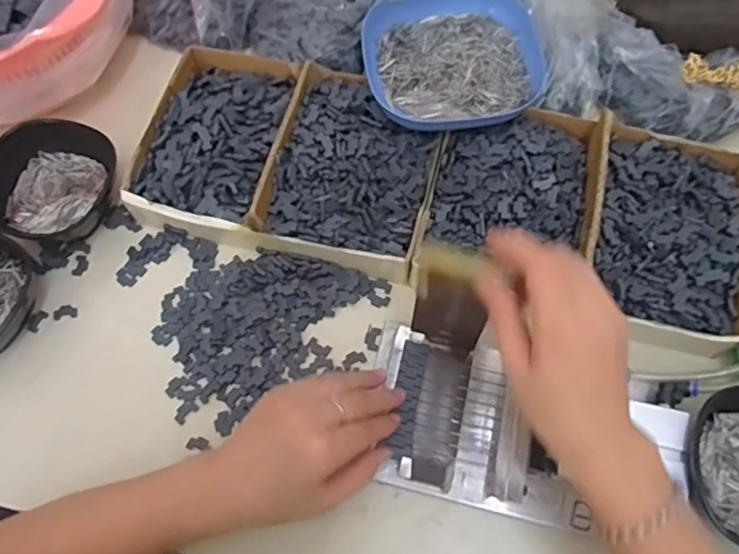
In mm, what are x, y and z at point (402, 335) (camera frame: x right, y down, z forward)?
(25, 44, 438)

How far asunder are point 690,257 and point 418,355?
0.719ft

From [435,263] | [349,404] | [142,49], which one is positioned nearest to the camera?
[435,263]

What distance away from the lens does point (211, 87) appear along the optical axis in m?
0.523

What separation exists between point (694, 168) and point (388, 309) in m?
0.269

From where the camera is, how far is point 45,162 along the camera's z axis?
49.9 centimetres

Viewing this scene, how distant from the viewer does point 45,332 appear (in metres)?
0.463

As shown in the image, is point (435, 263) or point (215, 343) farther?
point (215, 343)

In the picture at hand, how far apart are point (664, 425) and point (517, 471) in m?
0.106

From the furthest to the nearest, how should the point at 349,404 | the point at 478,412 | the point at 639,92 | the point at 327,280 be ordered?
the point at 639,92 → the point at 327,280 → the point at 478,412 → the point at 349,404

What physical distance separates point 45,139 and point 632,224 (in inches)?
19.13

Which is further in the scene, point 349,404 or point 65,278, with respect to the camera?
point 65,278

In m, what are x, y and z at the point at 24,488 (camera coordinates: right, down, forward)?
(-0.251, 0.154, 0.419)

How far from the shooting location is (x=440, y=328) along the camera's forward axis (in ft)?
1.342

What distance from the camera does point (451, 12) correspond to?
20.20 inches

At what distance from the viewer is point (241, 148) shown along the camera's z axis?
49.7 centimetres

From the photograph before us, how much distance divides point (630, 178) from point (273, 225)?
0.934 ft

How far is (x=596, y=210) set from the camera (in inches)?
16.52

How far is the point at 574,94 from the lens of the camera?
49.9 cm

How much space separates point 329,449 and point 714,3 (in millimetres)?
487

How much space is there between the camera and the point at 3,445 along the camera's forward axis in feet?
1.418

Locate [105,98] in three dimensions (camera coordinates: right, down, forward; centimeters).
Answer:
(-24.9, -16.8, 55.2)
